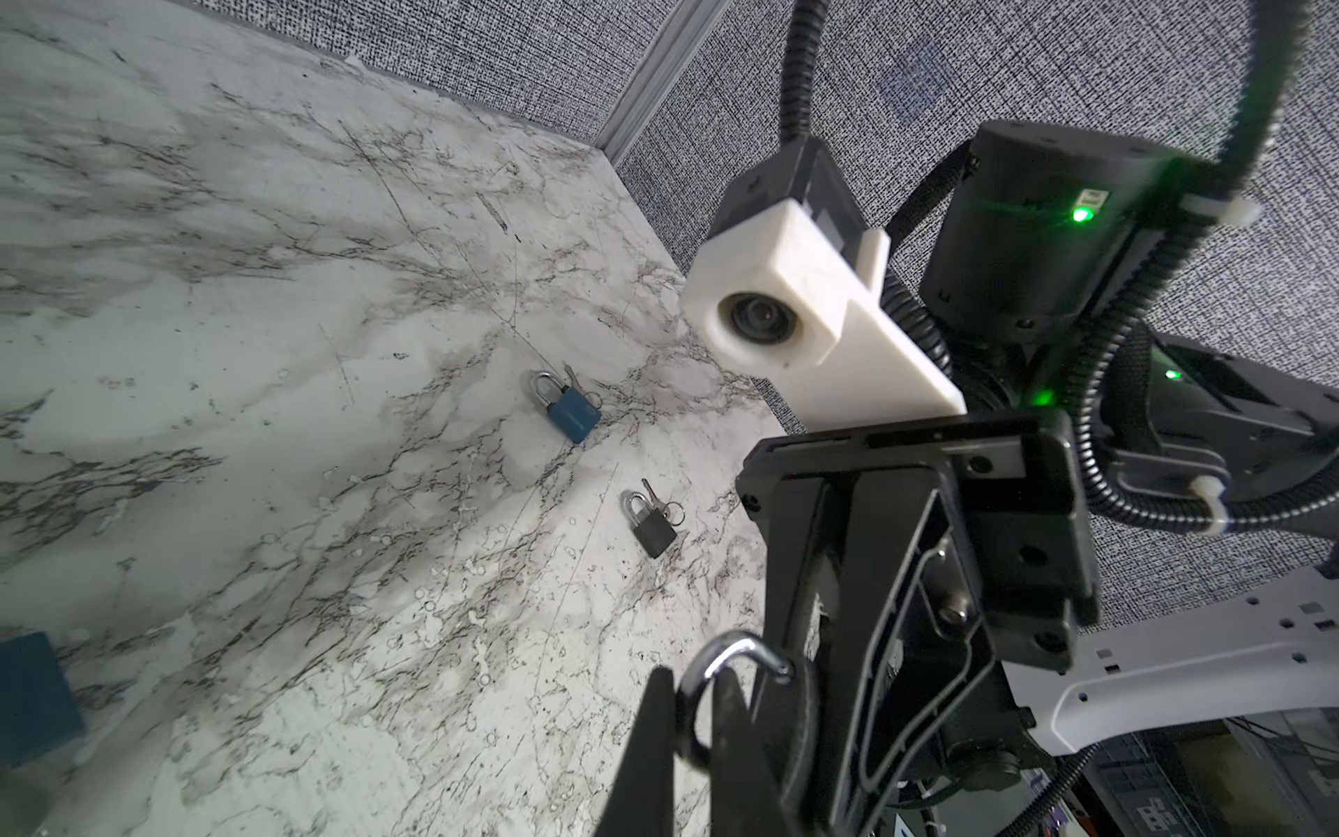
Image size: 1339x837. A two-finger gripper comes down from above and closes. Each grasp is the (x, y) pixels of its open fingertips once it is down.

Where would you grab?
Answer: [[543, 385], [598, 441]]

